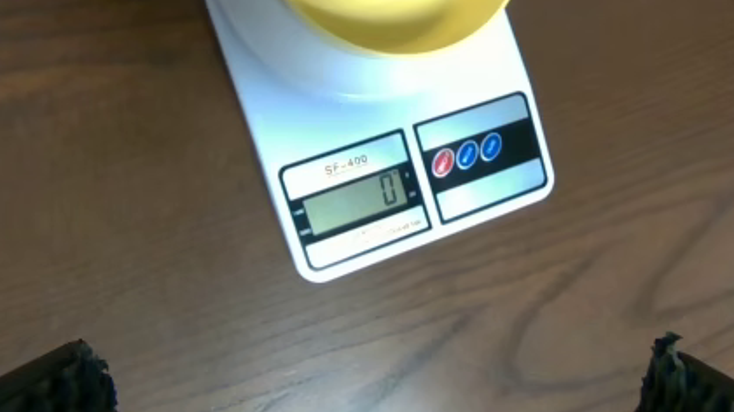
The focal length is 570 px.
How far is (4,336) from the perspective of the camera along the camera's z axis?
0.272 metres

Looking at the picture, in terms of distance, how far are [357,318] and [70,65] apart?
0.194 m

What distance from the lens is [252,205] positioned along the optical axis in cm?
29.7

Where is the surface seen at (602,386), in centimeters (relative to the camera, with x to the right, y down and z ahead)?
(13.9, 10.7, 33.6)

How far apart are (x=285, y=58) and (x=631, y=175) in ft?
0.737

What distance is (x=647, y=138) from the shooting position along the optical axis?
0.348 metres

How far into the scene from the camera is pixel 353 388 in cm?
30.6

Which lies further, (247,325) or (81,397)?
(247,325)

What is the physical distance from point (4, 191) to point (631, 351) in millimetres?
353

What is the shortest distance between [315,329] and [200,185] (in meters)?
0.095

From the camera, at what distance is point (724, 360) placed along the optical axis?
0.354 meters

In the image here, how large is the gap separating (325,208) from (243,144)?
0.056m

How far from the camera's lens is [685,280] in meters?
0.350

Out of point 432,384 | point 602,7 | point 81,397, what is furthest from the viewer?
point 602,7

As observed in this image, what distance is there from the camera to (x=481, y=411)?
32.0 centimetres

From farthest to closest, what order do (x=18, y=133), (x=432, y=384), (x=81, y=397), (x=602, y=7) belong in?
(x=602, y=7) → (x=432, y=384) → (x=18, y=133) → (x=81, y=397)

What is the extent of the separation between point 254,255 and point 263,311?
0.029 metres

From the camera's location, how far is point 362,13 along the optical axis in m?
0.270

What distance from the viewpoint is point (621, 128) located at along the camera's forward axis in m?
0.344

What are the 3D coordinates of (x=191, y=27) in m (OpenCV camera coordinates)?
(-0.092, -0.093, 0.294)

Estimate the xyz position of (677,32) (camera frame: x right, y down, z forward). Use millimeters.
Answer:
(200, -112, 356)

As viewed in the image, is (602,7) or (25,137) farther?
(602,7)

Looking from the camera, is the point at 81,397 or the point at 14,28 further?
the point at 14,28
